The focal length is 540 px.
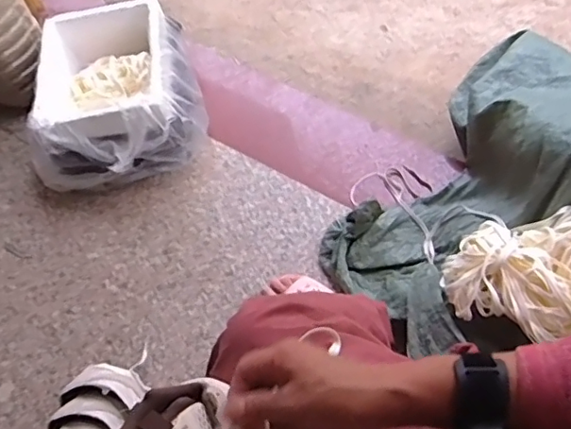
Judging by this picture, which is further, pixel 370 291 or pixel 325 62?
pixel 325 62

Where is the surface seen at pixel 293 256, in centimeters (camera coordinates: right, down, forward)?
(2.0, 8.1, 102.1)

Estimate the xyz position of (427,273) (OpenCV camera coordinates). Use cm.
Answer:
(23.3, 9.7, 85.7)

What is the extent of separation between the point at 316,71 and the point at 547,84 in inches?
22.70

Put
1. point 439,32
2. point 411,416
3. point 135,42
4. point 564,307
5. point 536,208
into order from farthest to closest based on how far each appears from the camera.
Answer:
point 439,32 > point 135,42 > point 536,208 > point 564,307 > point 411,416

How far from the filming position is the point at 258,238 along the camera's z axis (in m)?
1.061

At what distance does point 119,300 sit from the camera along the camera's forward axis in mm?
1041

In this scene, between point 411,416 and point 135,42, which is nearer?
point 411,416

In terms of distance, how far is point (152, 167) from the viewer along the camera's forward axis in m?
1.164

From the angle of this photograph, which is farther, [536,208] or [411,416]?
[536,208]

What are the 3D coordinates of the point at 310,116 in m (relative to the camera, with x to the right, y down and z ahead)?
(0.062, -0.214, 1.215)

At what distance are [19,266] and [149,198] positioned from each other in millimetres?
275

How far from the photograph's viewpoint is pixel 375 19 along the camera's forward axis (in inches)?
57.98

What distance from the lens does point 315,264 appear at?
99.9cm

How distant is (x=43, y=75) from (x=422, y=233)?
0.835 meters

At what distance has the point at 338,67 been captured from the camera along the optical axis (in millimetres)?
1339

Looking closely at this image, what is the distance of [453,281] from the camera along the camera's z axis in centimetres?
77.2

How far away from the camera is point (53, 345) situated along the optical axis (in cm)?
101.3

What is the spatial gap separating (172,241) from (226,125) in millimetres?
314

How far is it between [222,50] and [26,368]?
850 mm

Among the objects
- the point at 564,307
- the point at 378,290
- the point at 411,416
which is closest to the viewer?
the point at 411,416

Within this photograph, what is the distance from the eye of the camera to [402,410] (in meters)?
0.347

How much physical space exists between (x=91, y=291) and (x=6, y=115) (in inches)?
21.47
